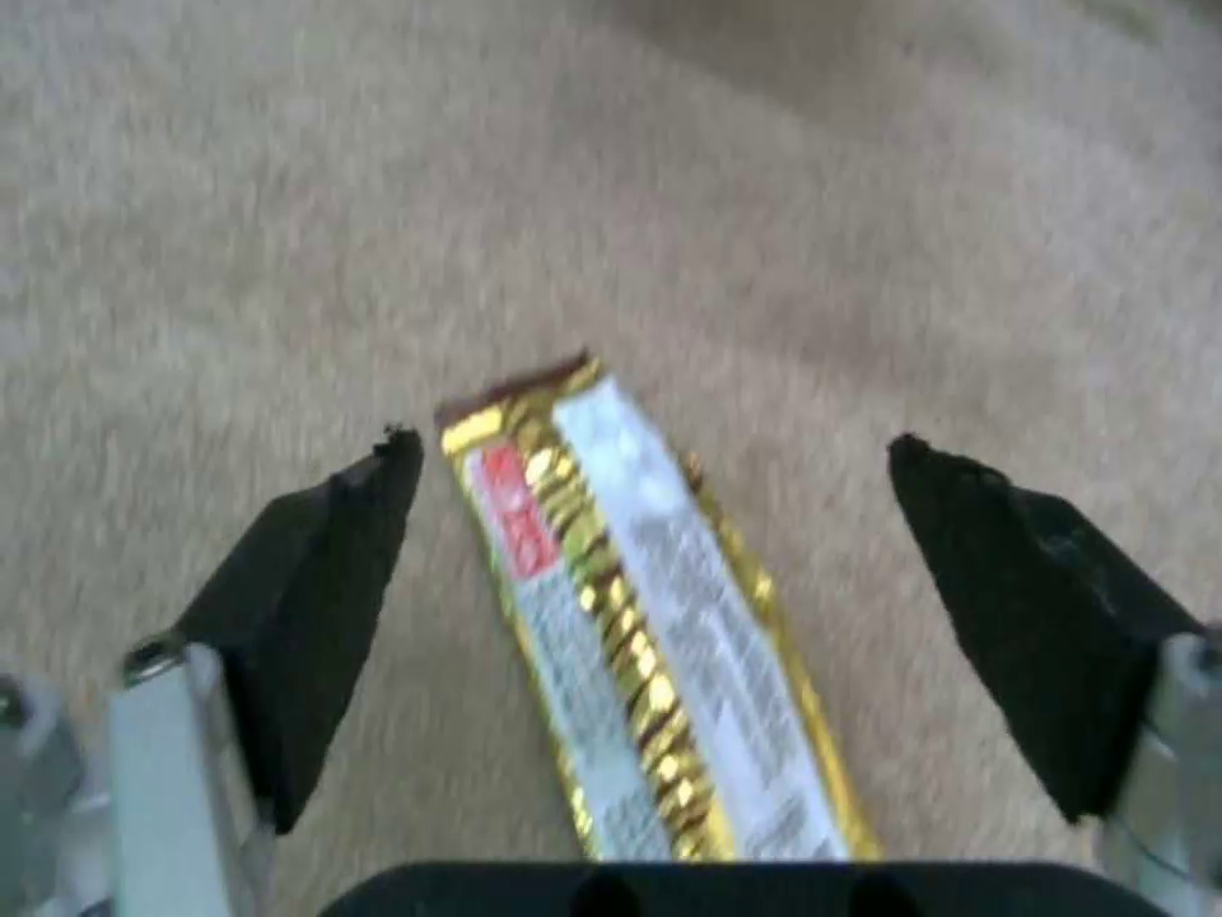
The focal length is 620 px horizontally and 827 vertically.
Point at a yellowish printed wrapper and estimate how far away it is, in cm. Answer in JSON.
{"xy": [698, 753], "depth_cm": 14.4}
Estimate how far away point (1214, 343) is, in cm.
30.3
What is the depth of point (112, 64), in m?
0.179
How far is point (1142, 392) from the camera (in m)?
0.269
